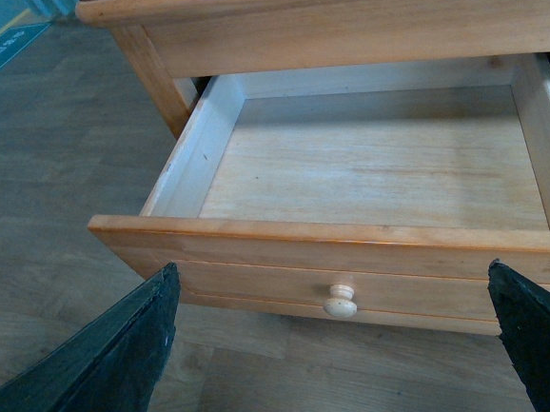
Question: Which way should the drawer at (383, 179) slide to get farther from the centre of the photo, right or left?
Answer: Right.

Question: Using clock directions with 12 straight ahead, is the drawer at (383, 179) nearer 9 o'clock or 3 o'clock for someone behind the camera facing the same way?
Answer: 3 o'clock.

